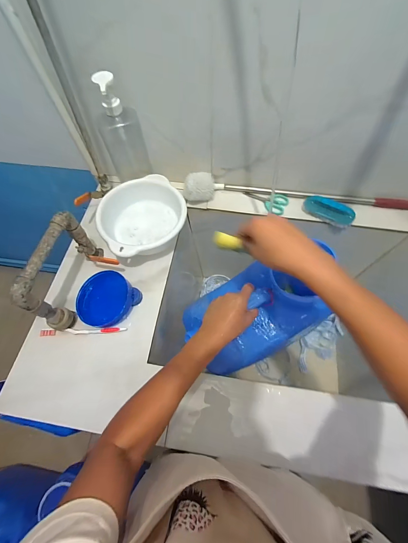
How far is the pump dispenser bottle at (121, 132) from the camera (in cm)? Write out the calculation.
Edge pixels: (103, 70), (134, 179)
Real size parallel to the image plane ≈ 25.6 cm
Size in the image = √((134 − 103)² + (179 − 70)²) = 113 px
Focal length ≈ 250 px
Distance = focal length × real size ÷ size in the image = 250 × 25.6 ÷ 113 = 56.6 cm
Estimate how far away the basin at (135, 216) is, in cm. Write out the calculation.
Edge pixels: (95, 216), (186, 216)
Real size parallel to the image plane ≈ 22.3 cm
Size in the image = 186 − 95 = 91 px
Distance = focal length × real size ÷ size in the image = 250 × 22.3 ÷ 91 = 61.3 cm
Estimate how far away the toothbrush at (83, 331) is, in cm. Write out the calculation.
Edge pixels: (39, 333), (127, 329)
Real size parallel to the image plane ≈ 18.4 cm
Size in the image = √((127 − 39)² + (333 − 329)²) = 88 px
Distance = focal length × real size ÷ size in the image = 250 × 18.4 ÷ 88 = 52.3 cm
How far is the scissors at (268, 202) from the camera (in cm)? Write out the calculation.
Edge pixels: (242, 192), (288, 202)
Real size parallel to the image plane ≈ 12.7 cm
Size in the image = √((288 − 242)² + (202 − 192)²) = 47 px
Distance = focal length × real size ÷ size in the image = 250 × 12.7 ÷ 47 = 67.6 cm
